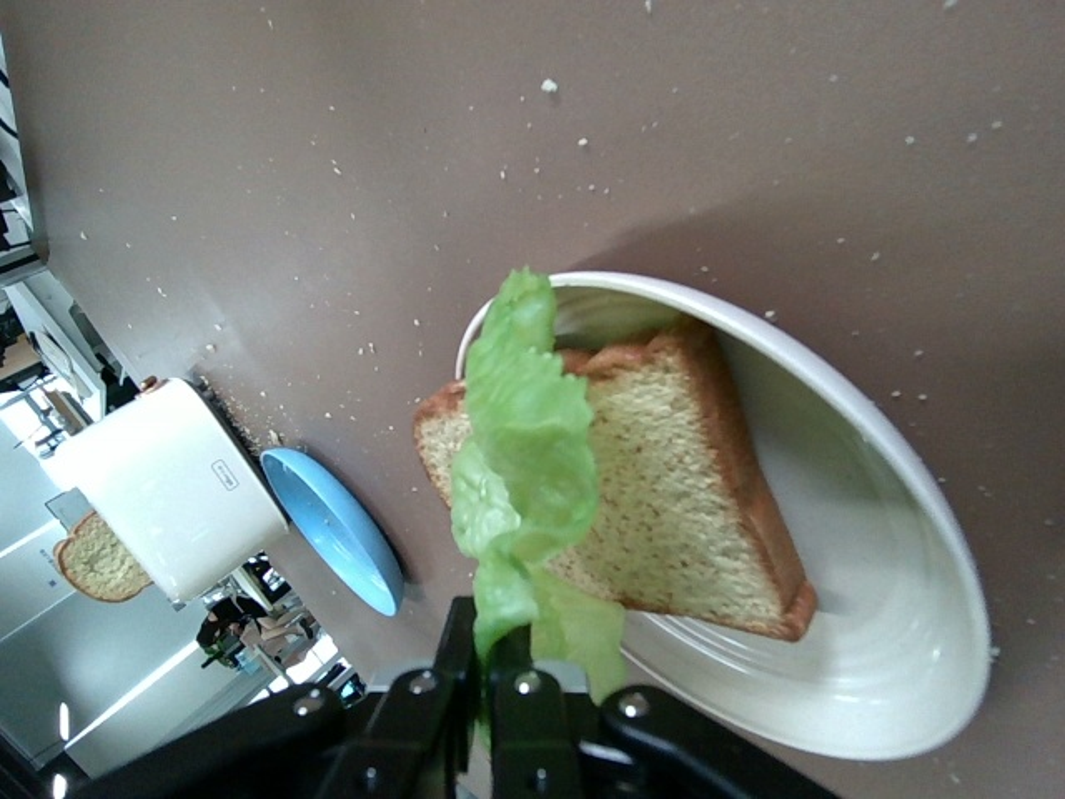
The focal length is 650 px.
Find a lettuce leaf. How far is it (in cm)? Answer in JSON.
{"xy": [523, 473], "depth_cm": 15.3}
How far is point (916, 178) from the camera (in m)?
0.132
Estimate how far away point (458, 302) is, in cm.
27.7
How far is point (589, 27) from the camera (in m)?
0.163
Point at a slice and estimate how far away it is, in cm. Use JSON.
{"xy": [689, 540], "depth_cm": 21.1}
